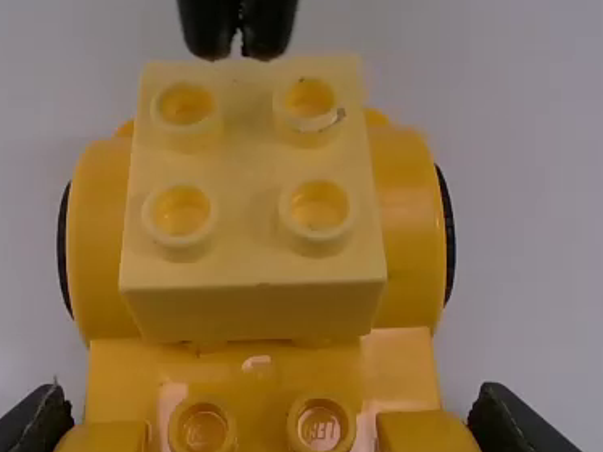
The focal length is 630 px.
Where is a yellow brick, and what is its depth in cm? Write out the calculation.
Location: (252, 241)
Endpoints: (127, 203), (374, 196)
Span in pixels = √((374 − 127)² + (203 − 196)²) = 247 px
Physical span ≈ 3.0 cm
Distance = focal length × physical span ÷ span in pixels = 630 × 3.0 ÷ 247 = 7.7 cm
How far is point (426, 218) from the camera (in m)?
0.09
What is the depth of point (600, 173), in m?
0.13
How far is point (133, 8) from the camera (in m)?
0.15
